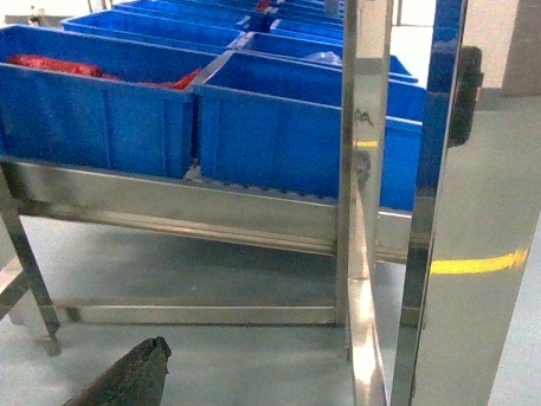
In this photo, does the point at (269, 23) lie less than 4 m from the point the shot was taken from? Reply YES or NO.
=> YES.
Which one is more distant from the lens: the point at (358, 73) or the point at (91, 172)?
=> The point at (91, 172).
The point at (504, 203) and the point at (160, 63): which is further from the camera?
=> The point at (160, 63).
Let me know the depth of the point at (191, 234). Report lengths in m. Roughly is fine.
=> ~0.91 m.
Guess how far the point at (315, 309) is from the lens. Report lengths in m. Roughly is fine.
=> ~0.91 m.
